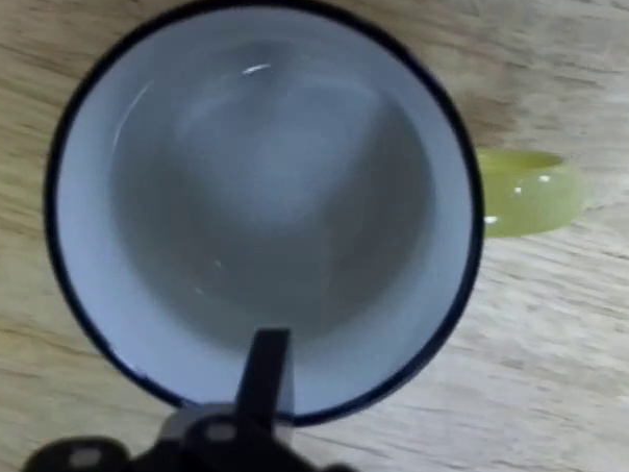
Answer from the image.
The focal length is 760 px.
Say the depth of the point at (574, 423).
26.6cm
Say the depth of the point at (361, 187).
23.9cm
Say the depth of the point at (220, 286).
24.1cm
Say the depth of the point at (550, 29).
23.9cm
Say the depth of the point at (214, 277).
24.2cm
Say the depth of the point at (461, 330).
26.1cm
